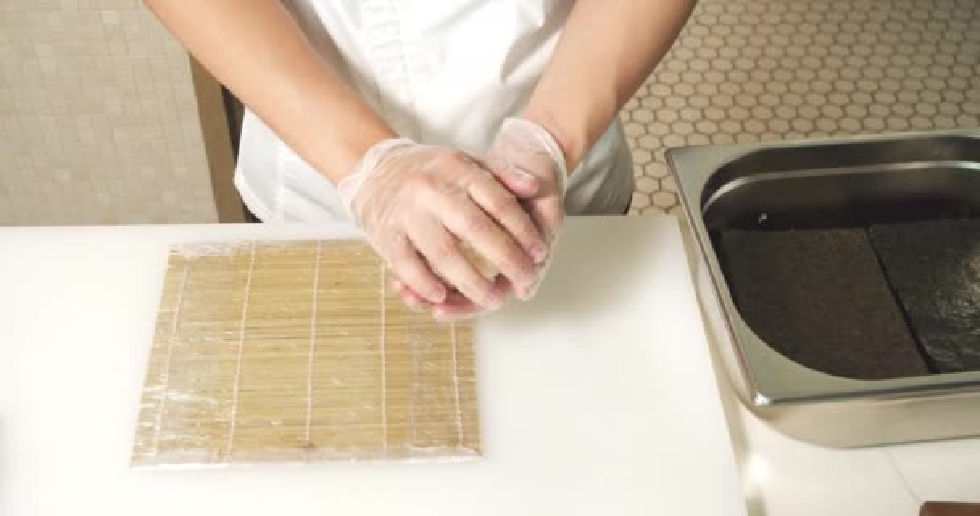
How long do you think the bamboo sushi mat is, in centimetres? Return JSON.
Answer: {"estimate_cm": 25.4}
With the gripper opened to 24 cm, will the transparent plastic glove at pixel (442, 223) fit between the fingers? Return JSON.
Answer: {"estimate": true}
What distance is the bamboo sushi mat from the camera at, in centimetres? Return JSON.
Answer: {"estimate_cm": 103.4}
